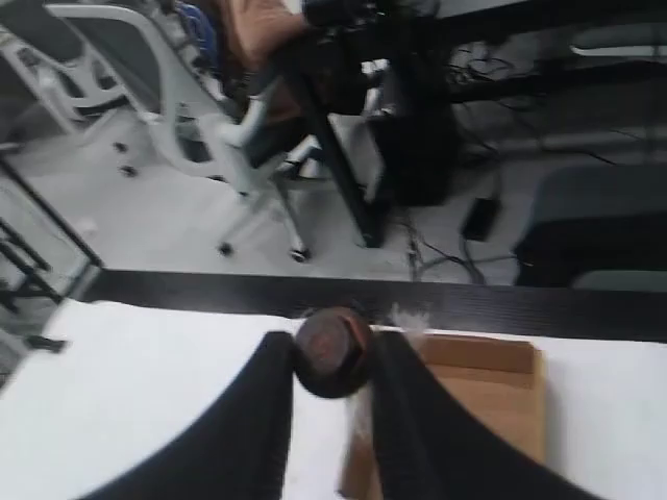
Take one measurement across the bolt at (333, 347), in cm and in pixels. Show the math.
Real span: about 2.1 cm
Opposite edges: (333, 307), (333, 398)
Span in pixels = 398 - 307 = 91 px
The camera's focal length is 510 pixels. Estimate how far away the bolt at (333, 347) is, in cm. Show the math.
Depth = focal length * real span / span in pixels = 510 * 2.1 / 91 = 11.8 cm
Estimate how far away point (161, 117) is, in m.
1.558
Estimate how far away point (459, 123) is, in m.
2.101
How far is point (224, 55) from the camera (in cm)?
149.1
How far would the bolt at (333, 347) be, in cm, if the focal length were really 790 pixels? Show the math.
Depth = focal length * real span / span in pixels = 790 * 2.1 / 91 = 18.2 cm
